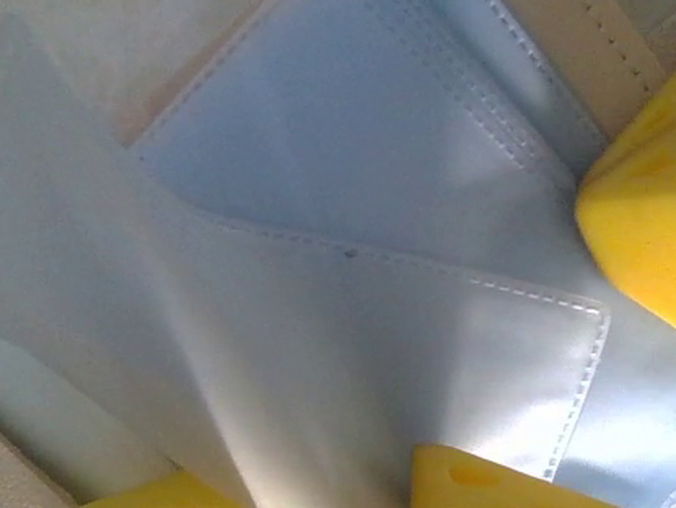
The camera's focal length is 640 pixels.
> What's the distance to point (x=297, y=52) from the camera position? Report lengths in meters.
Roughly 0.085 m.
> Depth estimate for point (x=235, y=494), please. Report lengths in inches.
Approximately 3.0 in.
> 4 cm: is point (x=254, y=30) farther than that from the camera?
Yes
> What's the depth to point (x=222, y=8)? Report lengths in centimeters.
8.7 cm from the camera.
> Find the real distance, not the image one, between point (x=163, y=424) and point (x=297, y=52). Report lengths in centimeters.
Approximately 5.3 cm.
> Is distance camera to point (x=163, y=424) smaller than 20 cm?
Yes
